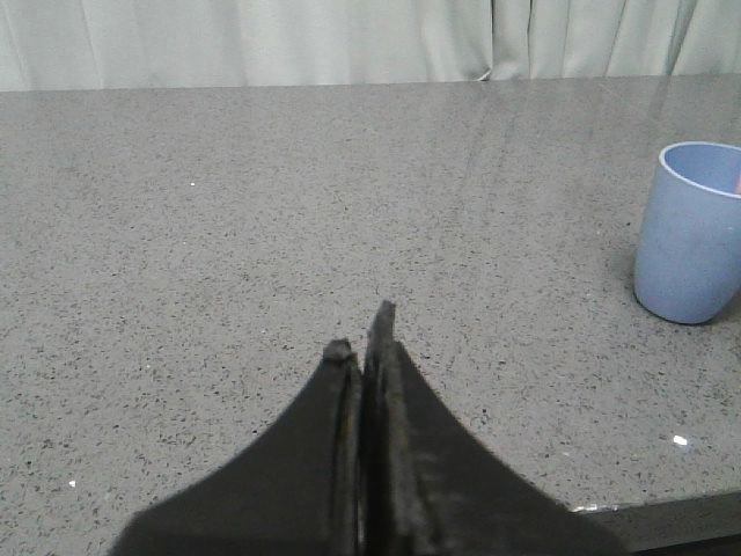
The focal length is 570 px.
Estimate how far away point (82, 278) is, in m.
0.419
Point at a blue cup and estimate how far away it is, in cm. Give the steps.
Pixel: (688, 257)
Edge pixels: (687, 143), (687, 323)
Apparent size = 323 - 143 = 180 px
True size: about 11.9 cm
Depth = focal length * true size / apparent size = 570 * 11.9 / 180 = 37.7 cm
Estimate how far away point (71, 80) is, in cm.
73.9
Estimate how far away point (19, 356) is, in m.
0.353
